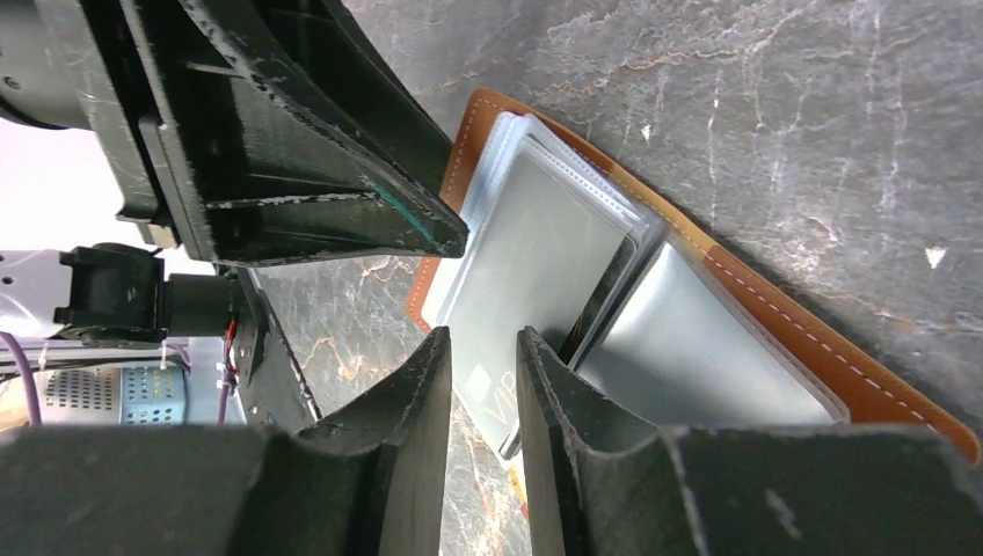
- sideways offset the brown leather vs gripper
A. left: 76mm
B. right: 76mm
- B. right: 76mm
